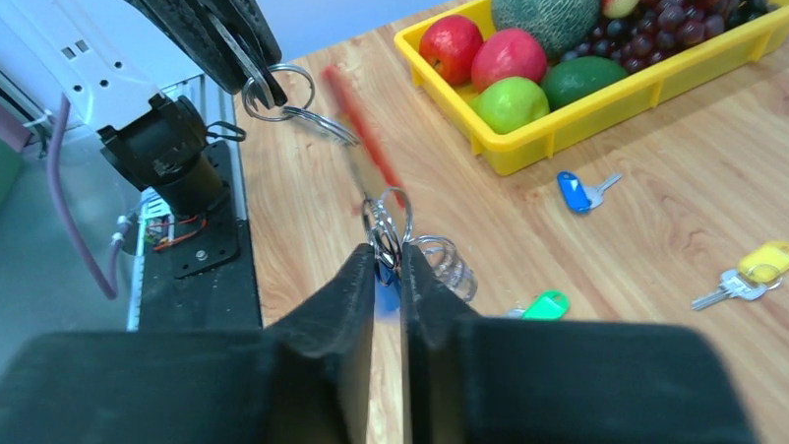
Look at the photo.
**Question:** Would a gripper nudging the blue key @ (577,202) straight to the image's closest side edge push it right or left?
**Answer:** right

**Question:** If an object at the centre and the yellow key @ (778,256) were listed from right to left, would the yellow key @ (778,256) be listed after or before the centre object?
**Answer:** before

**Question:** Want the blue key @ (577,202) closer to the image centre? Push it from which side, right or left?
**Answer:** right

